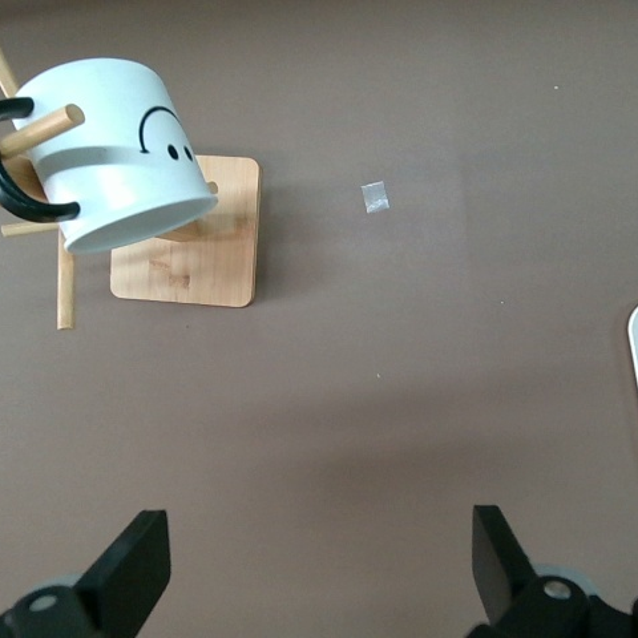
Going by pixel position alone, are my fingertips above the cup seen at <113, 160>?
no

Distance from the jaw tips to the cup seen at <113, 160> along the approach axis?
102 millimetres

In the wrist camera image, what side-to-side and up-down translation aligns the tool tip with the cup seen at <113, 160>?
110 millimetres to the left / 136 millimetres up

